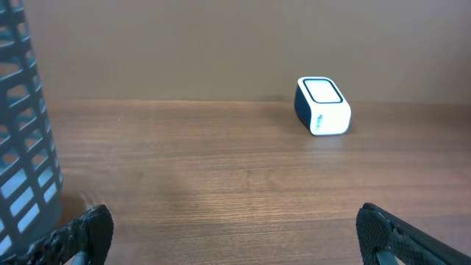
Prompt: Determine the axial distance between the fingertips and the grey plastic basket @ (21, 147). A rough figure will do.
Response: 4 in.

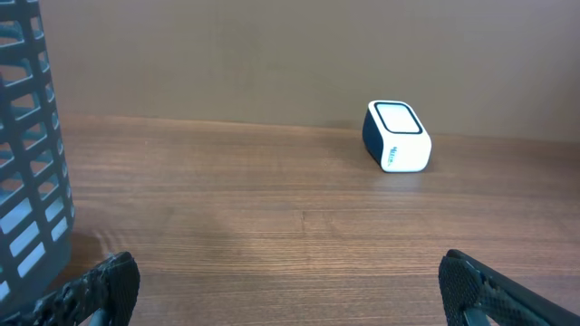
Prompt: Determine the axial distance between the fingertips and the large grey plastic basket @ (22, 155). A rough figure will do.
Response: 4 in.

